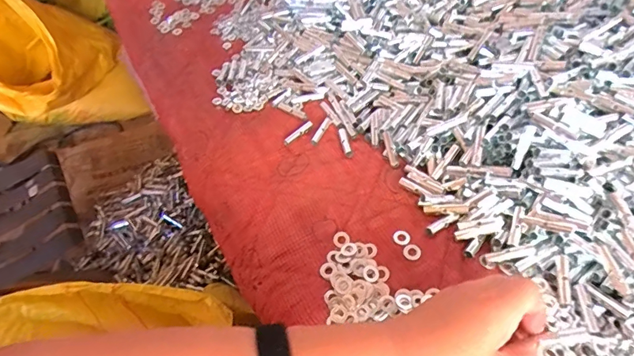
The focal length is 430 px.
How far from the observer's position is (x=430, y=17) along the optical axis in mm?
598

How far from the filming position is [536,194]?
0.418 metres

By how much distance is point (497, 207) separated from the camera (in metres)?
0.424

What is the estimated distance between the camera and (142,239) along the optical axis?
0.824 metres

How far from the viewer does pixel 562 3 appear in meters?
0.498

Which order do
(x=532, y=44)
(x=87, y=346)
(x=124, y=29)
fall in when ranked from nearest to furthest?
1. (x=87, y=346)
2. (x=532, y=44)
3. (x=124, y=29)

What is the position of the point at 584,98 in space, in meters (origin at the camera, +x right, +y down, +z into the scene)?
(0.267, -0.079, 0.429)

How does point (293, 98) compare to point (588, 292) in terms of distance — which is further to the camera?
point (293, 98)

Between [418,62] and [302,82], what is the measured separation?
5.99 inches

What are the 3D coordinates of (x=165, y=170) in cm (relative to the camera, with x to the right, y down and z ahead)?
(-33.5, -1.7, 95.4)

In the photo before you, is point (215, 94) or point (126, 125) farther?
point (126, 125)

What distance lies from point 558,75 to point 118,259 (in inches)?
30.98

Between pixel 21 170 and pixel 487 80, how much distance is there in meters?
0.833

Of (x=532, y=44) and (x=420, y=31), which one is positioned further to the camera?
(x=420, y=31)

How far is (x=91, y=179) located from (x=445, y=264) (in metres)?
0.896

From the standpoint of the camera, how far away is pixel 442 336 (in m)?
0.276

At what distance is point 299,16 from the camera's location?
2.058 feet

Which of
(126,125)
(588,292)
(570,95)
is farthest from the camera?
(126,125)

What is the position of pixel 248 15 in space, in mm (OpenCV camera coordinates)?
(-109, -260, 689)

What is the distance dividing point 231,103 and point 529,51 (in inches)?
14.19

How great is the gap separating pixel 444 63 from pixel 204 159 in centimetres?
31.2

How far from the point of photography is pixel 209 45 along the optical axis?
65.6cm

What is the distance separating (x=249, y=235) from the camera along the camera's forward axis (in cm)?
45.0
